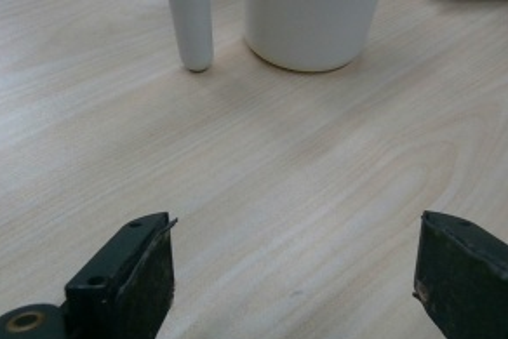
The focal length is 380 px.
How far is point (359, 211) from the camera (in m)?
0.156
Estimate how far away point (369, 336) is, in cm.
12.7
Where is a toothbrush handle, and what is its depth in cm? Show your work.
Pixel: (195, 44)
Edges: (176, 36), (210, 33)
Apparent size = sqrt((210 - 176)^2 + (36 - 33)^2) = 34 px
Physical size ≈ 1.7 cm
Distance = focal length * physical size / apparent size = 380 * 1.7 / 34 = 19.0 cm
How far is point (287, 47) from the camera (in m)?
0.193
